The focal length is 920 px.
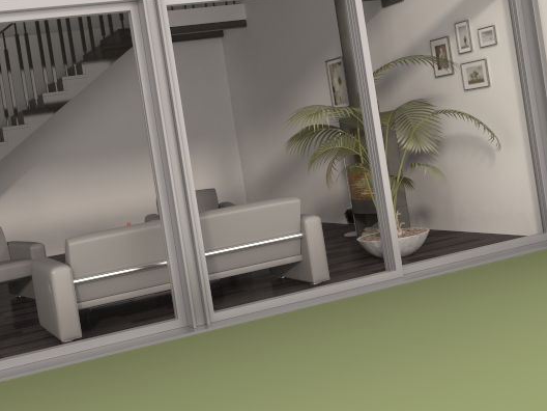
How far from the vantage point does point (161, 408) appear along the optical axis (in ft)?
14.6

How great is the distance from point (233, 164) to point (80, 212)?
237 centimetres

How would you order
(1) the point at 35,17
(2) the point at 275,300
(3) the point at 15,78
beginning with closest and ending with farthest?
(1) the point at 35,17 < (2) the point at 275,300 < (3) the point at 15,78

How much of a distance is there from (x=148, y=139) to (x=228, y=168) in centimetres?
734

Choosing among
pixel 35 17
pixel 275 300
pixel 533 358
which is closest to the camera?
pixel 533 358

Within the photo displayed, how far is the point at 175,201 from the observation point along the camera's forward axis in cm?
604

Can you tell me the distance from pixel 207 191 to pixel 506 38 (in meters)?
3.60

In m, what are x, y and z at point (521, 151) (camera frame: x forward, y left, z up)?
(7.83, -2.10, 0.46)

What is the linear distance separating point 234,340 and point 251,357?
1.60 ft

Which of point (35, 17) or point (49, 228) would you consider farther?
point (49, 228)

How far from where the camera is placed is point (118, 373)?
17.3ft

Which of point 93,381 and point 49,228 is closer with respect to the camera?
point 93,381

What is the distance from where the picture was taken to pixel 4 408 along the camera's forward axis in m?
4.89

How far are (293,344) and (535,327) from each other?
1.34 m

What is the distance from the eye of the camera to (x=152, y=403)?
4572 millimetres

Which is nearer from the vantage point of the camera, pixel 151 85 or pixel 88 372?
pixel 88 372

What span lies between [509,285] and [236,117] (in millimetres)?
7836

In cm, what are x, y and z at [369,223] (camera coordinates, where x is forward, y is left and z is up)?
(950, -98, -18)

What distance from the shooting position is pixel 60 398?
16.2ft

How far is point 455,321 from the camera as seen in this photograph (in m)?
5.31

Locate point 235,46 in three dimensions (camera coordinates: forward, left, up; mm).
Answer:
(12964, 540, 2267)

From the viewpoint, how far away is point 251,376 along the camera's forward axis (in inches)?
189

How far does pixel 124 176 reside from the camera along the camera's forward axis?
1283 centimetres
